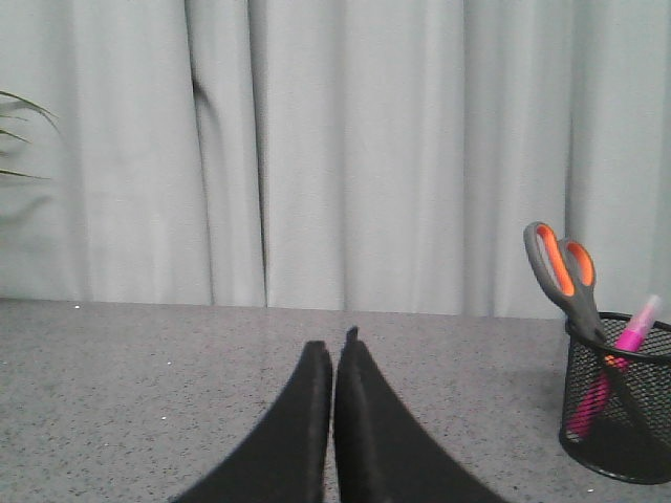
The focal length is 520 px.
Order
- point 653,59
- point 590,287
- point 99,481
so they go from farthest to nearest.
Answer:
point 653,59 > point 590,287 > point 99,481

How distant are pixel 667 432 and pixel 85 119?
0.68 m

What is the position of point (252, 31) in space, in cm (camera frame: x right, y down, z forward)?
(-10.3, -24.4, 63.7)

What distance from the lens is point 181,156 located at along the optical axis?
648 millimetres

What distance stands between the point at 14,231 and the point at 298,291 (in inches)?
14.51

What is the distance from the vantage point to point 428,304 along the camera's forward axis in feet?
2.27

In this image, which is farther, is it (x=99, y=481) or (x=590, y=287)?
(x=590, y=287)

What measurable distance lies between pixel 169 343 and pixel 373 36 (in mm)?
443

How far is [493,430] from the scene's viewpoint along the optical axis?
42.8 centimetres

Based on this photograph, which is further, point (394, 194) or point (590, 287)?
point (394, 194)

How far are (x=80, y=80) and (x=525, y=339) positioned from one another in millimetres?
629

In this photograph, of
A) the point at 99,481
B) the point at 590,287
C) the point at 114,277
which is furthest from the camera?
the point at 114,277

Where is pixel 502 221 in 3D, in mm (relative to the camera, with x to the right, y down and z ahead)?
(216, -12, 673)

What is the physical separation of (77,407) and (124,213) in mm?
295

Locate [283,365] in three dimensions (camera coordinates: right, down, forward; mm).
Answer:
(-54, 138, 530)

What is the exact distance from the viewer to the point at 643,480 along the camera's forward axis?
1.189 ft

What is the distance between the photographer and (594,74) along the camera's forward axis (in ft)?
2.13

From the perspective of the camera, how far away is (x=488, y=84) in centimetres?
65.9

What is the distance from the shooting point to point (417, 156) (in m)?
0.66

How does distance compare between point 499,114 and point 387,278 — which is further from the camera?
point 387,278

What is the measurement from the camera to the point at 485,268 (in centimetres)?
69.9

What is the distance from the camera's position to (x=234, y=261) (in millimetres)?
678

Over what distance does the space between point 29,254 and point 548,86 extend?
686 millimetres
